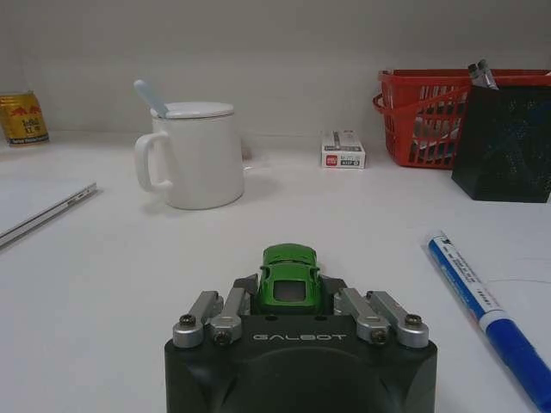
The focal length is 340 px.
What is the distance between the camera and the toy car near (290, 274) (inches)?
~7.5 inches.
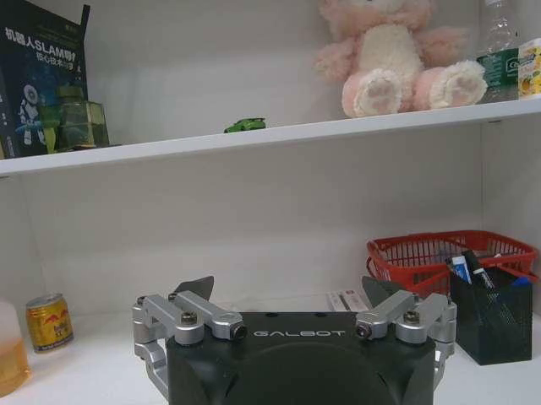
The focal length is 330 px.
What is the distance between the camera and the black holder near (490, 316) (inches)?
~17.0 inches.
